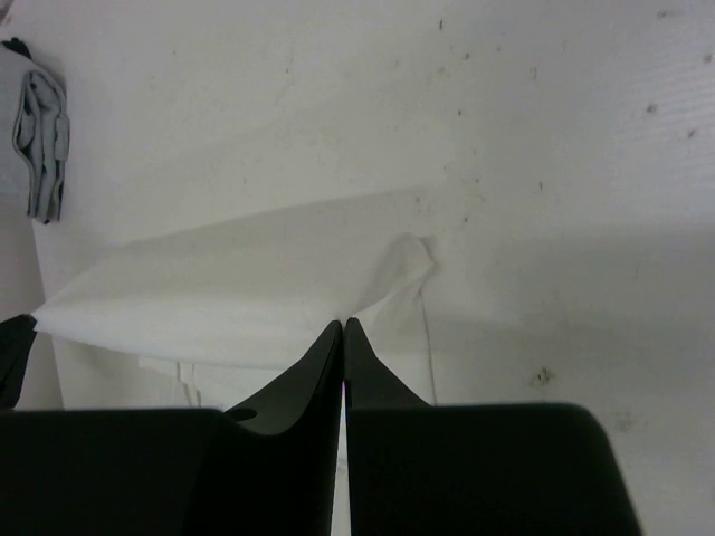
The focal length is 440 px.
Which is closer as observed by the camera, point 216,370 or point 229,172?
point 229,172

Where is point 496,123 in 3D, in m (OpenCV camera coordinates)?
(0.057, -0.062, 0.182)

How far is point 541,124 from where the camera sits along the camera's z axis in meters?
0.171

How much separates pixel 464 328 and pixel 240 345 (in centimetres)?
15.4

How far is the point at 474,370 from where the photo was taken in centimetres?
20.4

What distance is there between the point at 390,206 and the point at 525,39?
0.303ft

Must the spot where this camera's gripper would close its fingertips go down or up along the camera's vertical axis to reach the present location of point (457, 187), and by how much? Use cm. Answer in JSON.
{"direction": "up", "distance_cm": 5.7}

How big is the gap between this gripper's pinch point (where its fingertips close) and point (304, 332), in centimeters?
11.8

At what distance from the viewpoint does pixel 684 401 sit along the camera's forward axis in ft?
0.500

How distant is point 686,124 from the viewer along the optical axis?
0.142 meters

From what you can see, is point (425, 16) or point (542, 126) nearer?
point (542, 126)

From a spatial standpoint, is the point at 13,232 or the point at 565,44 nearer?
the point at 565,44

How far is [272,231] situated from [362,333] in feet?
0.557

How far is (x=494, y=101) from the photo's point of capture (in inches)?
7.15

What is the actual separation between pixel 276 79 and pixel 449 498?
275 mm

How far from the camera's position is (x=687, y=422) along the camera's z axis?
153 millimetres

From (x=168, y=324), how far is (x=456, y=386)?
0.214 metres

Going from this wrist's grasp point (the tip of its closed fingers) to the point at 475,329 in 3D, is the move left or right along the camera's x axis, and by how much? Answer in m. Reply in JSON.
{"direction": "right", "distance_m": 0.058}

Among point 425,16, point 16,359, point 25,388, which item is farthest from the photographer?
point 25,388

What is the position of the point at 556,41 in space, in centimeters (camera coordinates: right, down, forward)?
(7.4, -8.7, 16.4)

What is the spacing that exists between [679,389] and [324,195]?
18.5 centimetres

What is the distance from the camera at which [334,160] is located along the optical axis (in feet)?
0.796

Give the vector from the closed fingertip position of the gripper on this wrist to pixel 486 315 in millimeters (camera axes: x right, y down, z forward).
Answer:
(62, 0, 48)

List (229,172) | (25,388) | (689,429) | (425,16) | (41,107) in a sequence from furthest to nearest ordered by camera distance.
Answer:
(25,388) > (41,107) > (229,172) > (425,16) > (689,429)

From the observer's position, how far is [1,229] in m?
0.667

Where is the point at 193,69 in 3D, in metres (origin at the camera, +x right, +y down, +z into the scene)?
(-0.121, -0.148, 0.319)

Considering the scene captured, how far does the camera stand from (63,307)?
35.6 cm
